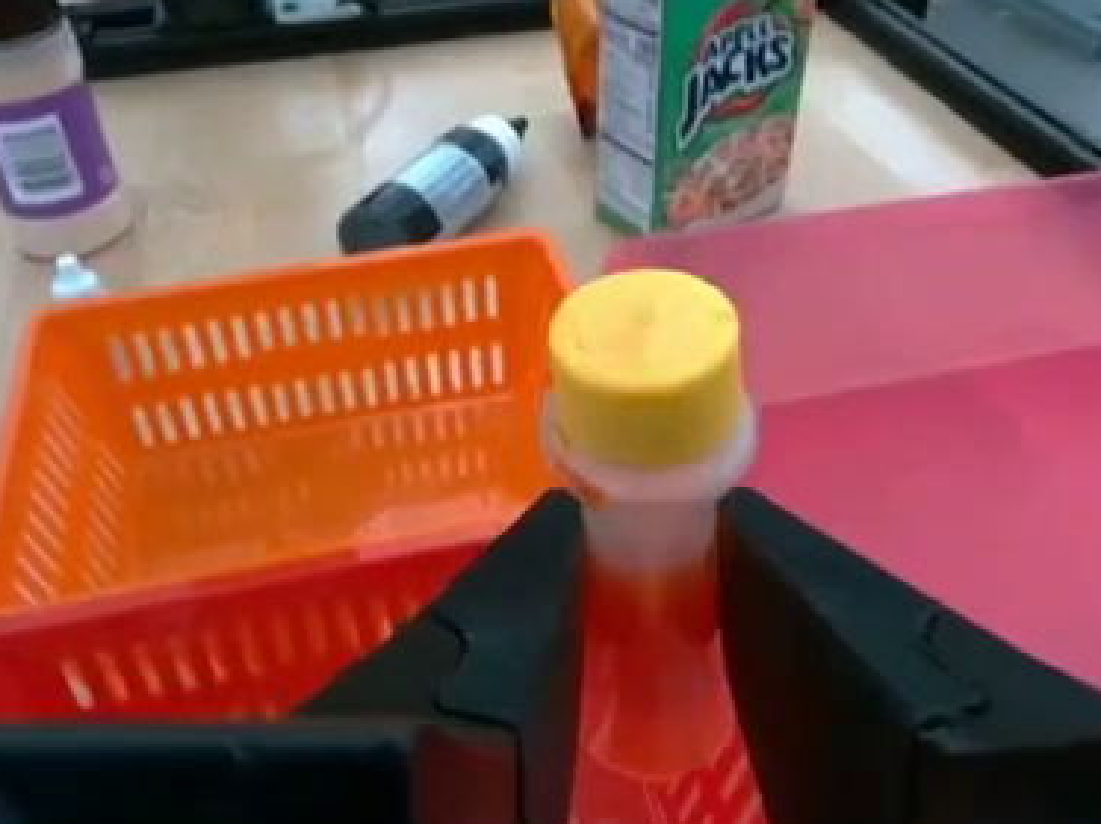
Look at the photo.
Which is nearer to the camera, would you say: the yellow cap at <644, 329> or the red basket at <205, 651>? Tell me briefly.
The yellow cap is nearer the lens.
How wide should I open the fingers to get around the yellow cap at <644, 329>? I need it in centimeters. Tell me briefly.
Best guess: 1.7 cm.
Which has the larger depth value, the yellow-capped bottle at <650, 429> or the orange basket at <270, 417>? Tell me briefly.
The orange basket sits farther back.
